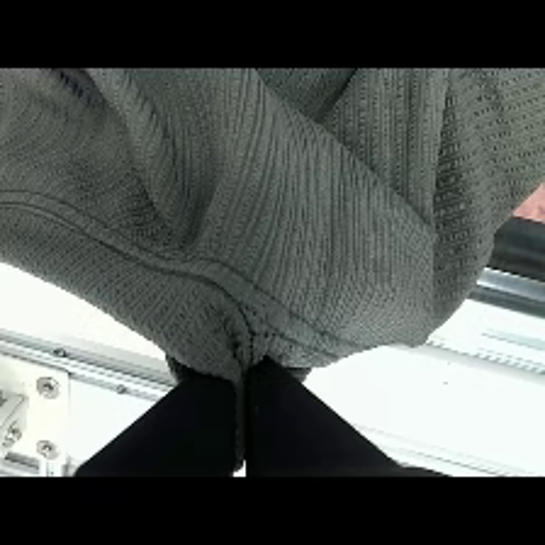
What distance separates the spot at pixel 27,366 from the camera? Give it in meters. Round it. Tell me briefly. Maybe 0.46 m.
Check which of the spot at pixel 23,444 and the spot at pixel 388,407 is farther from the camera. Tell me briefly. The spot at pixel 23,444 is further away.
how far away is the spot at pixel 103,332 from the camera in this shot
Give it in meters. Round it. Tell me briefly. 0.43 m or so.
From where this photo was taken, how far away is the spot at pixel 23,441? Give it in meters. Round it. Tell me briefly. Roughly 0.50 m from the viewpoint.
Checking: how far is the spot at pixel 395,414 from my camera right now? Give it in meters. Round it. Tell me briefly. Around 0.41 m.
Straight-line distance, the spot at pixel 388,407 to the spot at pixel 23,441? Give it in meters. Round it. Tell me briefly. Somewhere around 0.32 m.
